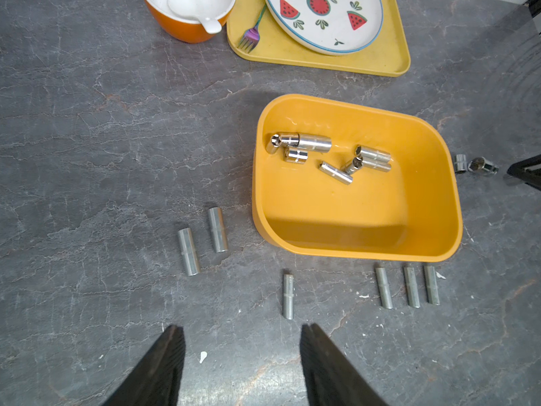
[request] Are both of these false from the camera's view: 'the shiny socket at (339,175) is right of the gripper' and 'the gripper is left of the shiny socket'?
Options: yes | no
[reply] no
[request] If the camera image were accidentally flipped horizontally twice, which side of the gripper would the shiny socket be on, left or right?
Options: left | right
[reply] right
